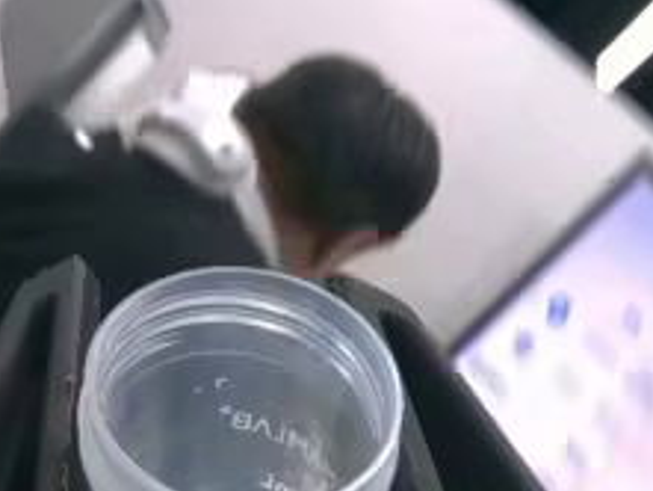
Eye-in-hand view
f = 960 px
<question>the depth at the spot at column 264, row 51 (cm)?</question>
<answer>329.0 cm</answer>
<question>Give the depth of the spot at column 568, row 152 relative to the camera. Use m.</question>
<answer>3.232 m</answer>
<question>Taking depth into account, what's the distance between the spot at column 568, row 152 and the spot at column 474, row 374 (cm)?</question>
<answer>88.3 cm</answer>
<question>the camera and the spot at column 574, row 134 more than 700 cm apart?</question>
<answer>no</answer>
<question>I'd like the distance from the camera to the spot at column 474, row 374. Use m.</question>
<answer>2.718 m</answer>
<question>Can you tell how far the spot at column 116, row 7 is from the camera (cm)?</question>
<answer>184.8 cm</answer>
